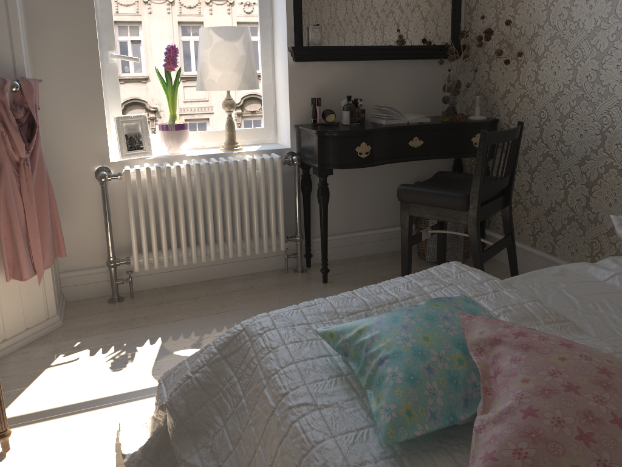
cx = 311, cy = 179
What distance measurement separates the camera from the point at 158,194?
263 centimetres

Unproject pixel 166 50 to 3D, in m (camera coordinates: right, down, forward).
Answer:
(-0.75, -0.67, 2.78)

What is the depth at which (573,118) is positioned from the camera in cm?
254

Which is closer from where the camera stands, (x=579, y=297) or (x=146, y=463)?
(x=146, y=463)

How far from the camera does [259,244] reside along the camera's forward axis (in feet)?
9.37

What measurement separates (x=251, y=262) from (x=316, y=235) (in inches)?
16.3

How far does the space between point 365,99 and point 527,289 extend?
177 cm

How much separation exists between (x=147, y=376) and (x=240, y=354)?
902mm

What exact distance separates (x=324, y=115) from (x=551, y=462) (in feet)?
7.74

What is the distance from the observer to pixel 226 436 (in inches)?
46.8

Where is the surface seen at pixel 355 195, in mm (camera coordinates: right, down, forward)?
(266, 95, 3191)

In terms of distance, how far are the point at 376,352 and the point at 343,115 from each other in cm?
201

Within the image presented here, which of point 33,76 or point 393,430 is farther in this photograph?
point 33,76

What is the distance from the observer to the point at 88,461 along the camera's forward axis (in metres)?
1.58

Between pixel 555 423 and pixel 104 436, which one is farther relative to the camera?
pixel 104 436

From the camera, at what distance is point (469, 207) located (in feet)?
7.46

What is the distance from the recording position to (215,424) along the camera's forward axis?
1.24 meters

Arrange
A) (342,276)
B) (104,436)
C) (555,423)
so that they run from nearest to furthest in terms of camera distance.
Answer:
(555,423) → (104,436) → (342,276)

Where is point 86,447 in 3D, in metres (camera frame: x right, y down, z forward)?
(-0.69, 0.82, 1.64)

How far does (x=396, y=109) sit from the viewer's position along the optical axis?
2874mm

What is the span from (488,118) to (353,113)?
79 cm

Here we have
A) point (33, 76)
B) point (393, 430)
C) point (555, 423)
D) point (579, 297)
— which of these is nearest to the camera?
point (555, 423)

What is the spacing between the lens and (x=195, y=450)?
1211 mm
